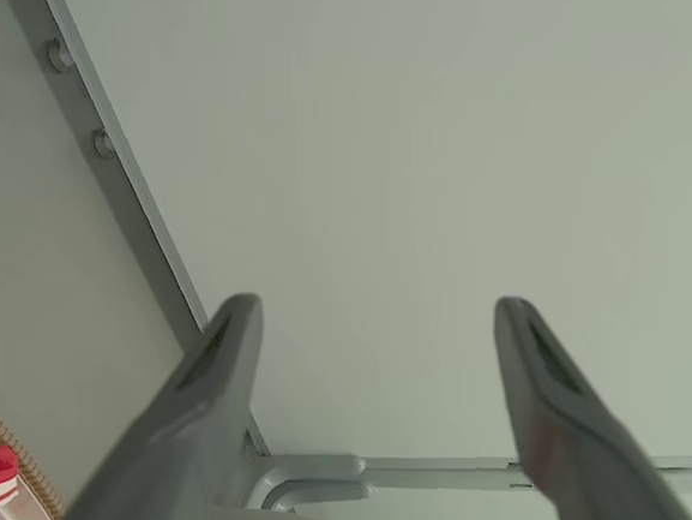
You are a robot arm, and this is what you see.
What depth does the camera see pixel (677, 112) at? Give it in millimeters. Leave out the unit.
552
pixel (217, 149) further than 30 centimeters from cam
yes
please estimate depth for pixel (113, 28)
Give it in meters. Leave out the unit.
0.610
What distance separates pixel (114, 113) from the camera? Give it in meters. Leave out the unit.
0.663
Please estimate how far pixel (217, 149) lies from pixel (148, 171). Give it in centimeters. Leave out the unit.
9.7
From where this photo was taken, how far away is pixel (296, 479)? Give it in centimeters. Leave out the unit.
96.8
